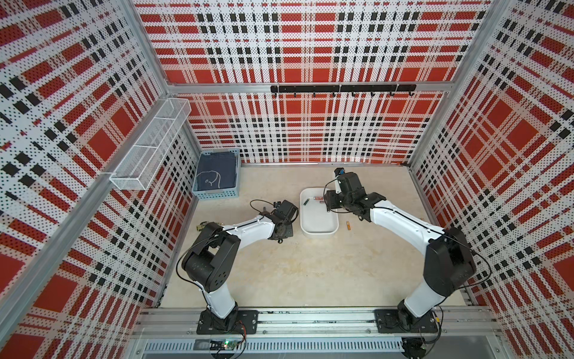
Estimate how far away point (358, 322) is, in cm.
76.0
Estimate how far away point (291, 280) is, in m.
0.84
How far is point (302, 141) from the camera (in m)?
1.18
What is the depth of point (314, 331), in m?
0.74
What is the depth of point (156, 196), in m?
0.86
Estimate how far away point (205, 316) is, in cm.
75.6
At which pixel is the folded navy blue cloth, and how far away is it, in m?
(216, 170), 1.098 m
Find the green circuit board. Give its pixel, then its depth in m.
(216, 345), 0.733 m
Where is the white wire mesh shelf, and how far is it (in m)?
(136, 171), 0.694 m
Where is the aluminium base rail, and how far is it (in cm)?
(283, 334), 74.3 cm
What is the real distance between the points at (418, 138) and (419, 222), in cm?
77.9
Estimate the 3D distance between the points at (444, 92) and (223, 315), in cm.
119.1
